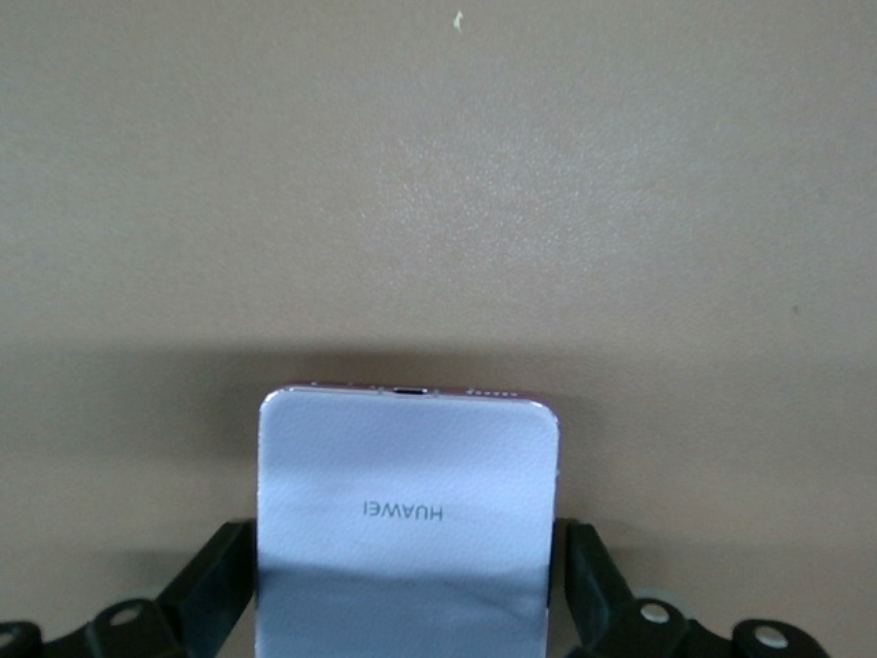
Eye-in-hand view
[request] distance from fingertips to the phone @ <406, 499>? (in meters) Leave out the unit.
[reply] 0.041
